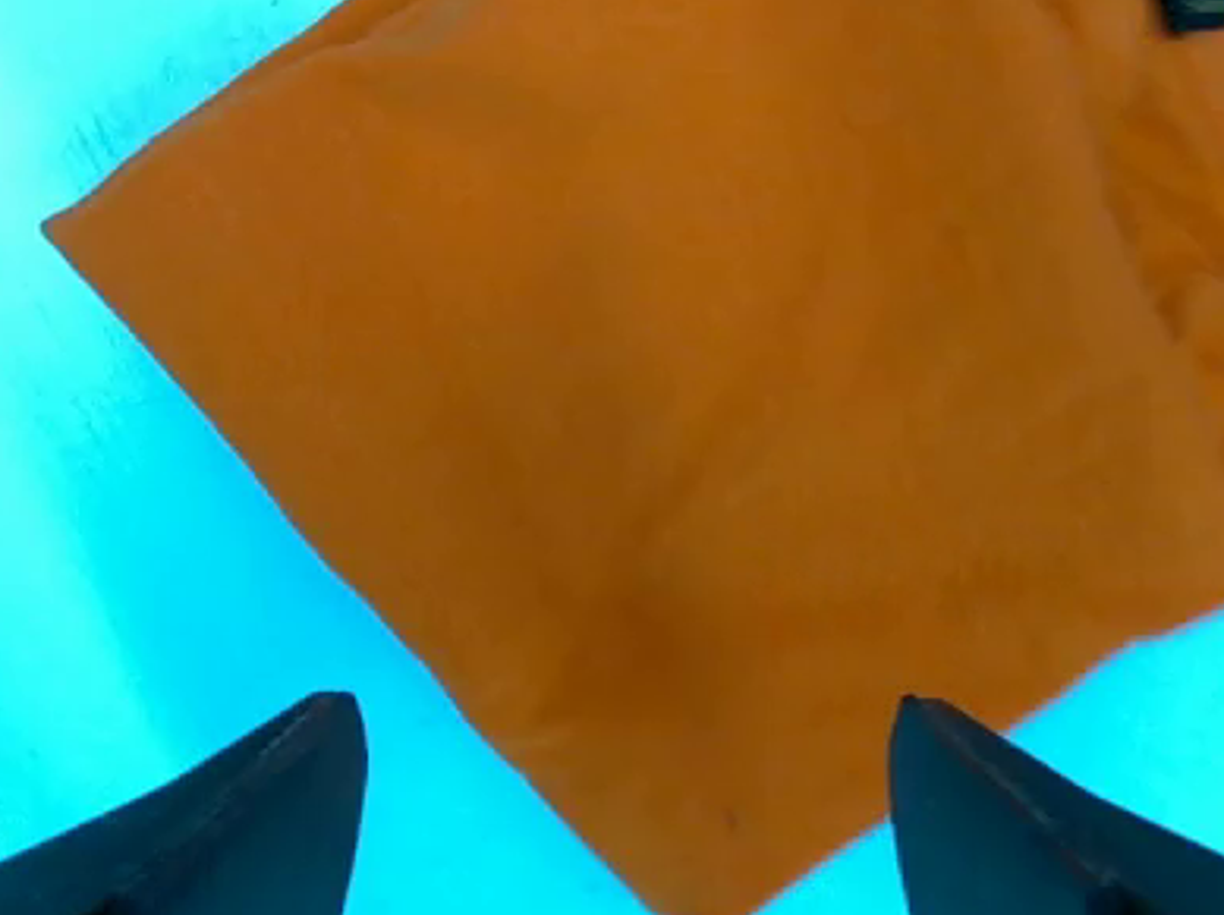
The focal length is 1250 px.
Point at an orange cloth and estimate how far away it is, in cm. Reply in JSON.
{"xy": [747, 293], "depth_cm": 25.5}
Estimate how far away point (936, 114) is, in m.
0.244
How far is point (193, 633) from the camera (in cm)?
28.7
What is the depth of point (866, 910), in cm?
36.2
